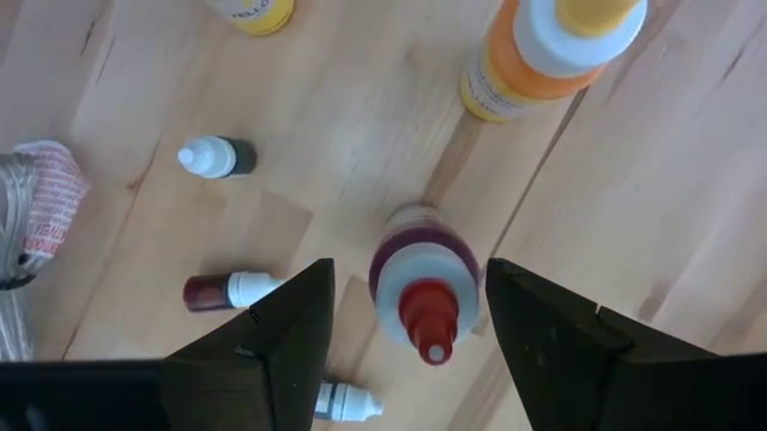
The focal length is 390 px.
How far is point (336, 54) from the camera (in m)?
0.187
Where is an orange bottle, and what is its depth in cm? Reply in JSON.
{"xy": [555, 37], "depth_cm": 9.1}
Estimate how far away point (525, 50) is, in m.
0.100
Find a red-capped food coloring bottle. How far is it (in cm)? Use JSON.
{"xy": [424, 268], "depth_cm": 10.0}
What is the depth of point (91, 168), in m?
0.202
